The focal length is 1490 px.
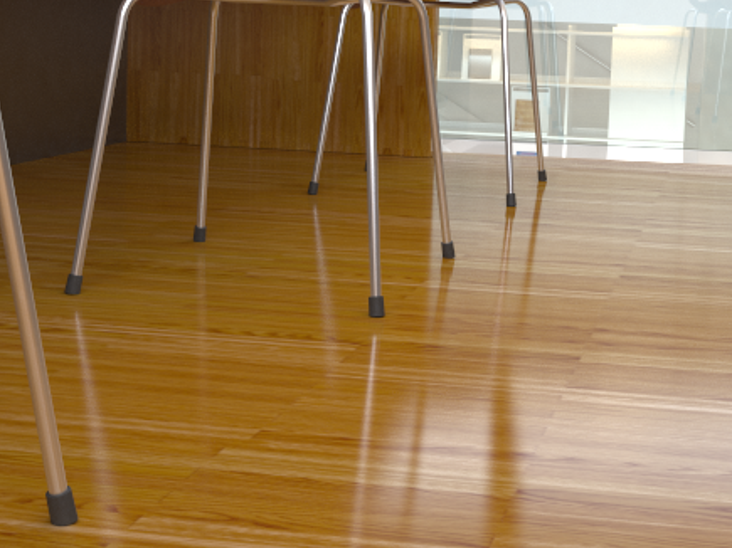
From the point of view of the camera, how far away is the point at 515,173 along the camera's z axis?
3.10 metres

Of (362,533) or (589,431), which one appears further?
(589,431)

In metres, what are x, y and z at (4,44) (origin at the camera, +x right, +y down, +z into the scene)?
(-0.70, -0.45, 2.93)

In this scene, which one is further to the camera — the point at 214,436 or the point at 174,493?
the point at 214,436

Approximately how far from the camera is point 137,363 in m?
1.44

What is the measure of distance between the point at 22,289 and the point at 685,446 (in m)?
0.55

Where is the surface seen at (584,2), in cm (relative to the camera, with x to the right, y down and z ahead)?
(50, -62, 337)

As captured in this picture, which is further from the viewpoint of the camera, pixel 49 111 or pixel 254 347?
pixel 49 111

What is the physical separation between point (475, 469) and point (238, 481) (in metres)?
0.18

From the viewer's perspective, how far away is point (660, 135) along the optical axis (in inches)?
134

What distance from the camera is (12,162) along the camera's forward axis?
300cm

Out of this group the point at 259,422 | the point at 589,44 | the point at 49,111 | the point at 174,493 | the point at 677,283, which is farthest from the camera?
the point at 589,44

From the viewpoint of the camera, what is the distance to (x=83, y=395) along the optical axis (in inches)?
52.2

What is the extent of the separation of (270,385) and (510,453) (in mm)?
278

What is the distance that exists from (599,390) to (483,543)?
1.37 feet

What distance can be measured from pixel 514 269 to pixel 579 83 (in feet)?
4.97

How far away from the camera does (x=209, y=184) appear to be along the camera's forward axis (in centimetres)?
279

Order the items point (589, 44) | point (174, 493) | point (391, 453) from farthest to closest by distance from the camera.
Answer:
point (589, 44)
point (391, 453)
point (174, 493)

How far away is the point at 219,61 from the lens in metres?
3.44

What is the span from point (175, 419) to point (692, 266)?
995 millimetres

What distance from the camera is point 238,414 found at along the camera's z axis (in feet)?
4.18

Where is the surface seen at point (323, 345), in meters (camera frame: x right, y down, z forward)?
(-0.04, 0.07, 1.53)

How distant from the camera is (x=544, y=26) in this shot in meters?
3.39
